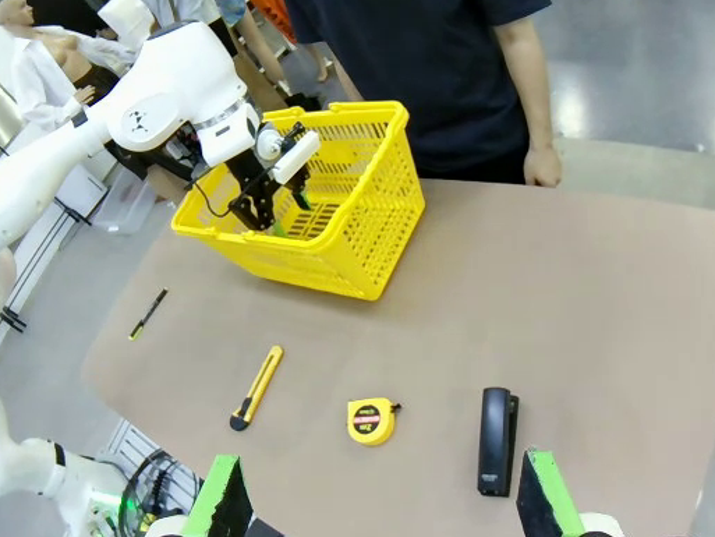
A person stands in front of the camera, facing it. Which of their hands, right or left, is farther from the black stapler?

right

If a wiper moved leftward across the whole photo, which would it pass later, the tape measure or the black stapler?

the tape measure

